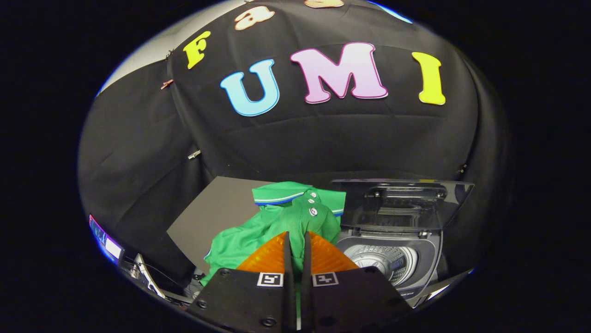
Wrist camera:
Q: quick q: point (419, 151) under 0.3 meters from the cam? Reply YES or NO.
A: NO
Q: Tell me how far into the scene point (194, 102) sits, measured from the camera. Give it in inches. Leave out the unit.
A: 27.3
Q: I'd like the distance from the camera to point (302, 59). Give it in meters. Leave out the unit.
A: 0.452
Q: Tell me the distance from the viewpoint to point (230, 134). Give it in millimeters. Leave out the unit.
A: 828
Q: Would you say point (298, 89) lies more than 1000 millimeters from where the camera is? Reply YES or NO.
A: NO
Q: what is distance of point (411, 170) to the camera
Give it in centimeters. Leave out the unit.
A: 68.0
